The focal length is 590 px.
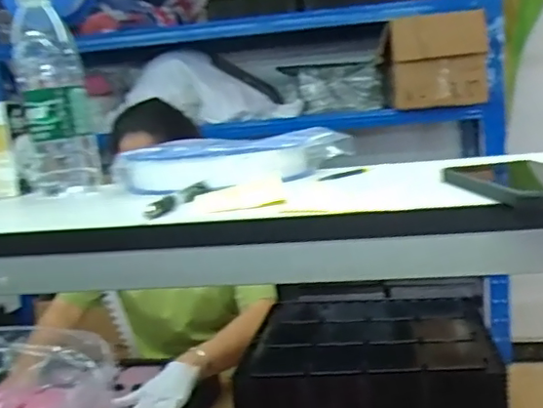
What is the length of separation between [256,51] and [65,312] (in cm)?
135.5

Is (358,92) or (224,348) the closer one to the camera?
(224,348)

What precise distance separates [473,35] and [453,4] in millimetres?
218

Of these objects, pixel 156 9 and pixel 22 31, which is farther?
pixel 156 9

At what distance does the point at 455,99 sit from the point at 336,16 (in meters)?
0.512

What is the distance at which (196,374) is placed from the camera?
104.0 centimetres

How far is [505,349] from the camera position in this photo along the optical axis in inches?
79.09

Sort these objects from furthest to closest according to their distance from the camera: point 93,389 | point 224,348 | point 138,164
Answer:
point 224,348 > point 93,389 > point 138,164

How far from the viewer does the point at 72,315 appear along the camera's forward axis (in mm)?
1276

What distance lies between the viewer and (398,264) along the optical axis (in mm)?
441

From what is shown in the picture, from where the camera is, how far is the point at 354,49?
2194 mm

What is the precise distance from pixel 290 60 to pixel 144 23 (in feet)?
1.837

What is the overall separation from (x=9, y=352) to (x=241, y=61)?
171.7 centimetres

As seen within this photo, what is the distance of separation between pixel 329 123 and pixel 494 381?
149.9 cm

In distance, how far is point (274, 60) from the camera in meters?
2.305

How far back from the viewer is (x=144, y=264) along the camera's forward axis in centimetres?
44.7

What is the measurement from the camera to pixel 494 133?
6.228 feet

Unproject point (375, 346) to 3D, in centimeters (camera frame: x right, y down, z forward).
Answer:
(16.1, 21.8, 89.5)

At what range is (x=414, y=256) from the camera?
1.449ft

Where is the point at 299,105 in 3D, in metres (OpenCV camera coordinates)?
(0.110, -0.378, 2.259)

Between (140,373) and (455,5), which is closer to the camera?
(140,373)

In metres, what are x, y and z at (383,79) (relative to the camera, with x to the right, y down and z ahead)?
(0.419, -0.465, 2.173)

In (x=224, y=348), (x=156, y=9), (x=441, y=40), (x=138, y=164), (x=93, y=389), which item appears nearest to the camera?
(x=138, y=164)
